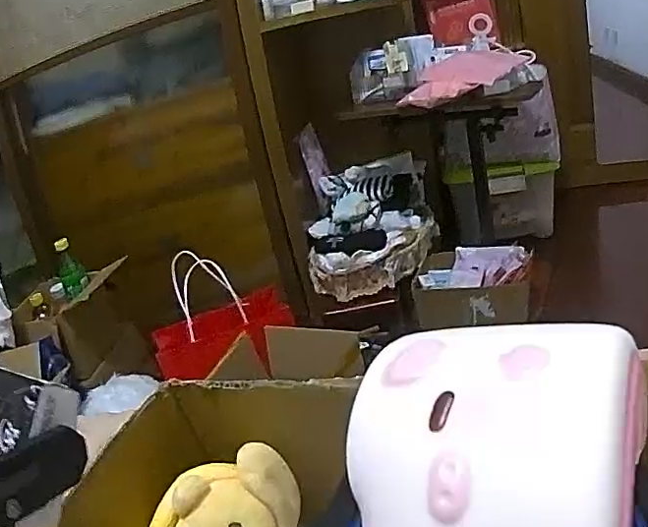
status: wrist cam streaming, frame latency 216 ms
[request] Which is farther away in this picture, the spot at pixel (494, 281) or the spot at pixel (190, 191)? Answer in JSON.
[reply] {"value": "spot at pixel (190, 191)"}
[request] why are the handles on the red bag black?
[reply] They aren't black, the red bag's handles are white.
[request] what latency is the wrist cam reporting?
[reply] 216 ms
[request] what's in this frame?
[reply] A cluttered room with open cardboard boxes, a yellow plush toy, a red bag, a basket of soft items and a white and pink object up close.
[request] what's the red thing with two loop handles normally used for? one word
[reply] Carrying
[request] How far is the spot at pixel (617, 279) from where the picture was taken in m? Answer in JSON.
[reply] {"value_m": 1.34}
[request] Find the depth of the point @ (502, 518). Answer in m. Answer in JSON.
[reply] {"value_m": 0.08}
